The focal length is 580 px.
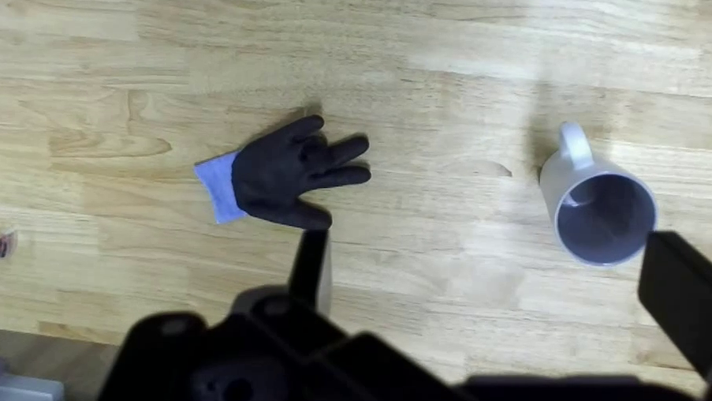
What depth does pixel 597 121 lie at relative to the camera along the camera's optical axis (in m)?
0.572

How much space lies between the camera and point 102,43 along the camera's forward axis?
621mm

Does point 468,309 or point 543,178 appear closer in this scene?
point 543,178

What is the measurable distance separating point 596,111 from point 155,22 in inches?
18.14

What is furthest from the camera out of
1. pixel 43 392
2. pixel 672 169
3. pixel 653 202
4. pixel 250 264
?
pixel 43 392

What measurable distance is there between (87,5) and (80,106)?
0.359 ft

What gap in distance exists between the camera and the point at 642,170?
58.1cm

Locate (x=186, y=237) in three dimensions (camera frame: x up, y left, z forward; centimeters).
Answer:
(-4.3, 19.6, 68.3)

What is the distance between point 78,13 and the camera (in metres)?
0.615

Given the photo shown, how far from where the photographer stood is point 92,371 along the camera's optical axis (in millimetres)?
1667

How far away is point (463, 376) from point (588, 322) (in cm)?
15.9

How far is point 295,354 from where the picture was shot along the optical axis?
0.102 m

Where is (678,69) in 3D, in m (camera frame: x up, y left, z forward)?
(0.127, -0.313, 0.544)

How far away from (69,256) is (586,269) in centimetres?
60.2

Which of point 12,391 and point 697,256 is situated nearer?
point 697,256

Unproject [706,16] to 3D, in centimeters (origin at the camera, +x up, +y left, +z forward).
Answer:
(17.3, -32.9, 52.5)

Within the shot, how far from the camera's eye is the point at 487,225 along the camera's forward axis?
2.049 feet

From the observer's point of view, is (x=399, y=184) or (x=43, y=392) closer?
(x=399, y=184)

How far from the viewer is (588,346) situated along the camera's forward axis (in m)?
0.655

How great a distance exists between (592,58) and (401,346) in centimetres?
38.5

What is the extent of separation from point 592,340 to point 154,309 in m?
0.519

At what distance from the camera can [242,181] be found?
63.4 centimetres

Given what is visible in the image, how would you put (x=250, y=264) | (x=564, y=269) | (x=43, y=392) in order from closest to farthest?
(x=564, y=269) < (x=250, y=264) < (x=43, y=392)
